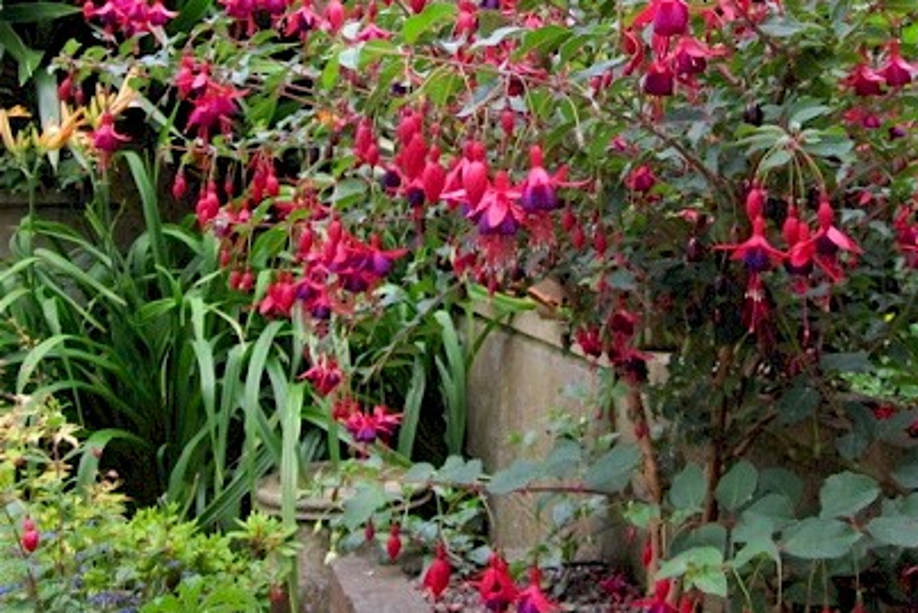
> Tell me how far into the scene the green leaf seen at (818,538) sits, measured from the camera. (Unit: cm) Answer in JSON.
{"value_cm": 174.5}
